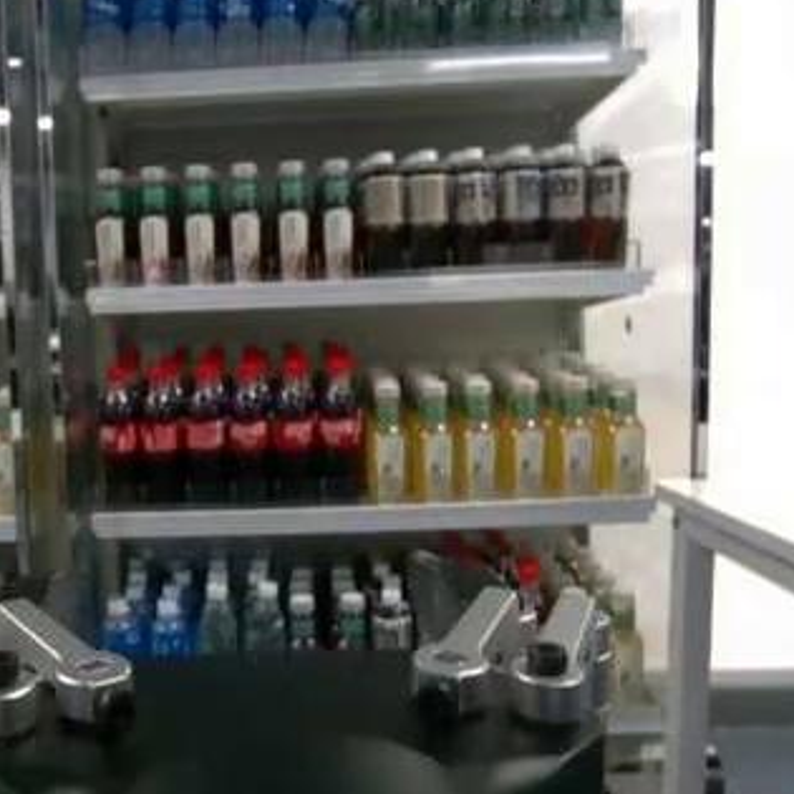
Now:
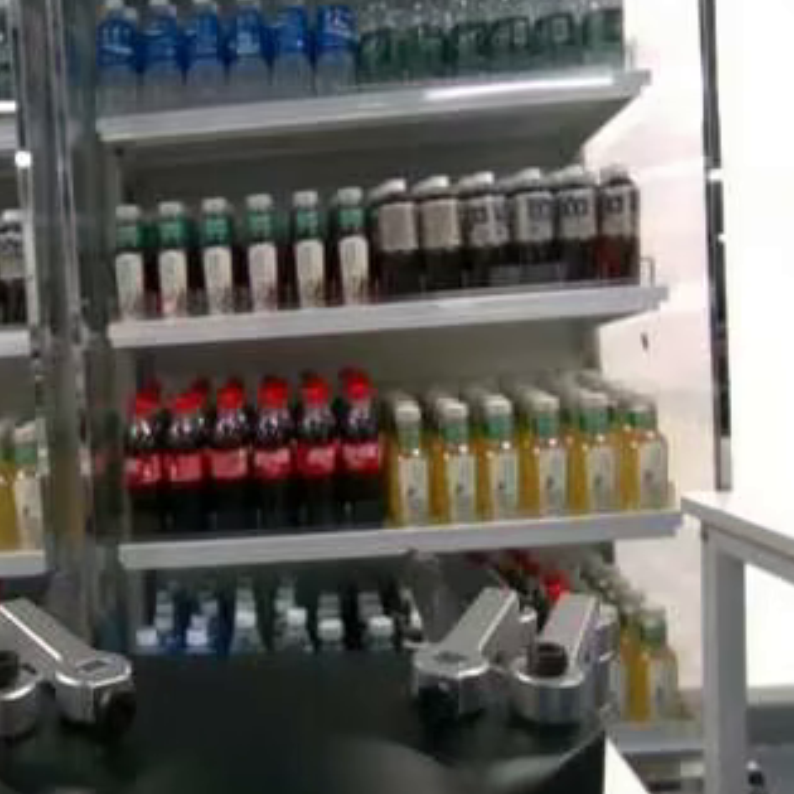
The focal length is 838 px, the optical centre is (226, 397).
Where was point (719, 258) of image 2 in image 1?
[706, 243]
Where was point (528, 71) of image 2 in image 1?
[523, 45]
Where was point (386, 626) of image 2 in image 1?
[358, 602]
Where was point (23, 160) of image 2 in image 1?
[2, 117]
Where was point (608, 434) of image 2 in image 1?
[587, 418]
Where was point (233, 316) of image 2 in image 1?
[213, 285]
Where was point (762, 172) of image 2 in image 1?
[756, 156]
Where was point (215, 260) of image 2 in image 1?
[198, 228]
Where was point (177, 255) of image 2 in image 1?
[159, 222]
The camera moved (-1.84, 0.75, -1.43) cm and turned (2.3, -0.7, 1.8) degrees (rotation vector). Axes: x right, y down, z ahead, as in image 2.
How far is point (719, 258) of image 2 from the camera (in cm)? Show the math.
In image 1: (706, 243)
Lens distortion: small
Without the rotation = (706, 243) rotated by (-2.3, 0.7, -1.8) degrees = (712, 261)
Disparity in x = 712 − 719 = -7 px, too small to triangulate
Estimated depth ≈ 117.2 cm
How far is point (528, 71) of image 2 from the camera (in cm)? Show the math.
In image 1: (523, 45)
Lens distortion: small
Without the rotation = (523, 45) rotated by (-2.3, 0.7, -1.8) degrees = (519, 73)
Disparity in x = 519 − 528 = -9 px, too small to triangulate
Estimated depth ≈ 134.5 cm
